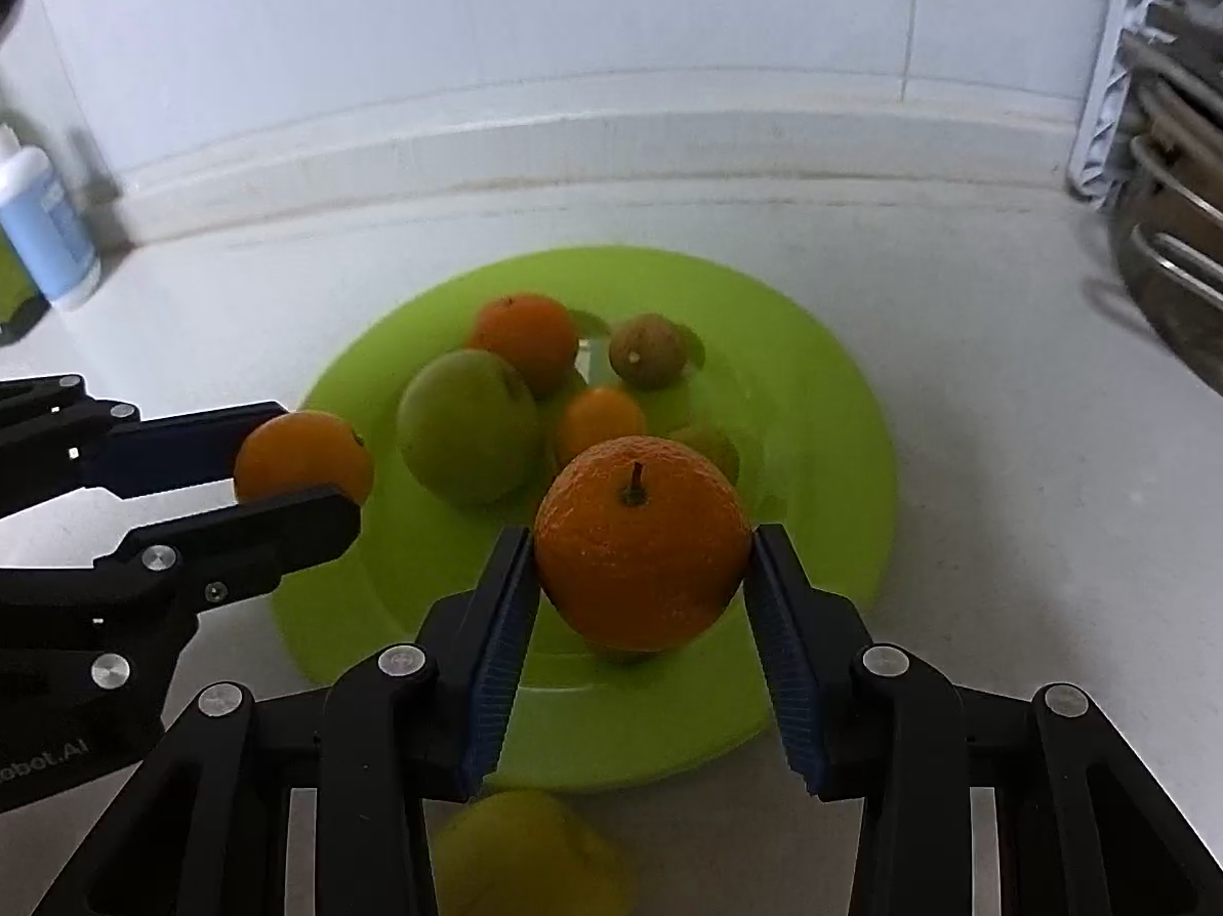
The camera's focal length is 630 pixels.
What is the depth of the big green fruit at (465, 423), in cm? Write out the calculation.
Physical size: about 4.9 cm
Edges: (433, 359), (502, 497)
Size in pixels = sqrt((502 - 433)^2 + (497 - 359)^2) = 154 px
Distance from the camera = focal length * physical size / size in pixels = 630 * 4.9 / 154 = 20.0 cm
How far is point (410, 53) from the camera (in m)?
0.319
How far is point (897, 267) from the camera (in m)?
0.294
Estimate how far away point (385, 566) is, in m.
0.192
